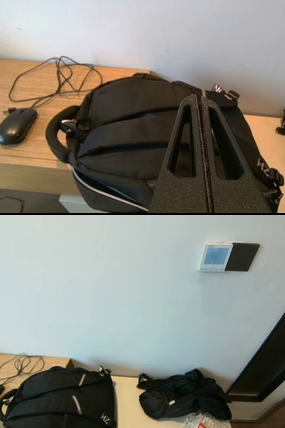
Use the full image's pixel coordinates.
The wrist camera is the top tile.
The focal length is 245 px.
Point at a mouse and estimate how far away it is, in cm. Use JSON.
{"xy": [16, 126], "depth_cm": 58.9}
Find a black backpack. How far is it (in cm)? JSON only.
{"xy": [148, 131], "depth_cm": 45.5}
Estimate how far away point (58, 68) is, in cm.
76.3
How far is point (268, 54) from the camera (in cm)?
68.1
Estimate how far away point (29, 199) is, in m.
1.347
